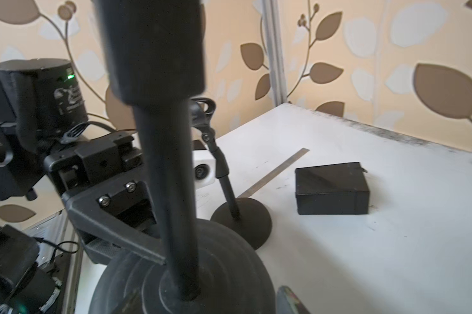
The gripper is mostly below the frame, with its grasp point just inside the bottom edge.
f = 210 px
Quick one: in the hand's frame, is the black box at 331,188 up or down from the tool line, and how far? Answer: Move 7.3 cm down.
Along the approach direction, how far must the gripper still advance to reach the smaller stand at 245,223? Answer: Approximately 24.2 cm.
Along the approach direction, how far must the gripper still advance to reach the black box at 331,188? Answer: Approximately 23.2 cm.
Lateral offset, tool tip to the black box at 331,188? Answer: Should be 19.4 cm right.
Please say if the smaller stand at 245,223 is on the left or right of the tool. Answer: Right, judging by the image.
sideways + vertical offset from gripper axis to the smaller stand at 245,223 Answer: Move 6.8 cm right and 14.5 cm down.
